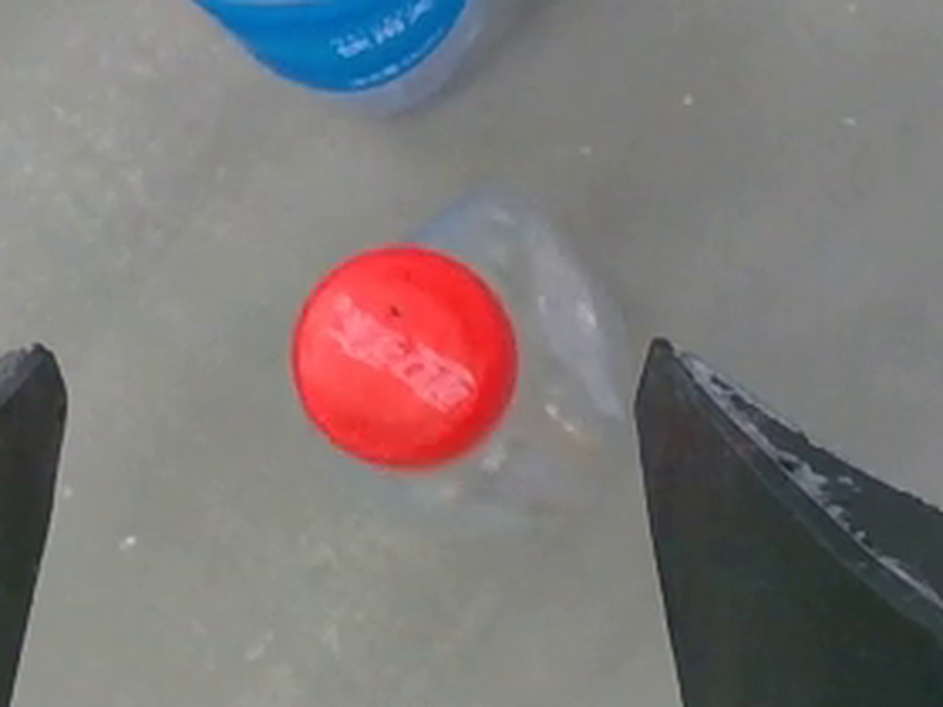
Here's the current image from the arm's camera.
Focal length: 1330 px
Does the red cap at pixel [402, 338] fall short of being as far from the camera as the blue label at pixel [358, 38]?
yes
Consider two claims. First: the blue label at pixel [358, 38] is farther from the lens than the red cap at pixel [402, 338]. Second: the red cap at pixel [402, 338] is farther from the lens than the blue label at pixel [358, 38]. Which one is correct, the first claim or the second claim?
the first claim
